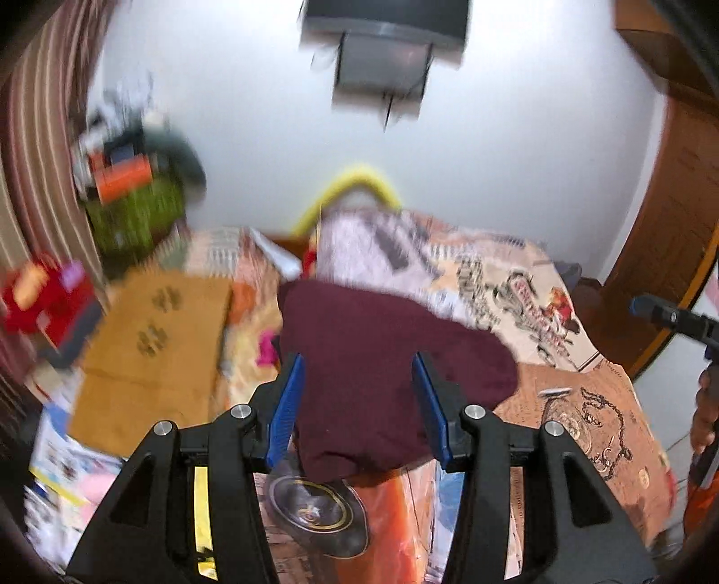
Tell me which of the folded maroon garment at x=378, y=382 and the printed bedspread at x=517, y=286 is more distant from the lens.
The printed bedspread.
Determine whether the pen at x=555, y=393 is located at a distance greater than 800 mm from the camera. (Y/N)
N.
does the camera sit more than 900 mm from the wooden board at x=149, y=354
(Y/N)
N.
Not the pixel distance, the real one: how far is the wooden board at x=149, y=354 from the printed bedspread at x=517, y=286?
904 mm.
depth from camera for the spot at pixel x=359, y=406
233 mm.
I'm wondering how far the pen at x=555, y=393 is from the folded maroon garment at x=378, y=382.
389 mm.
Find the depth of the spot at pixel x=550, y=328.
583 mm.
The spot at pixel x=290, y=212 is how far from the camera?
1441 mm.
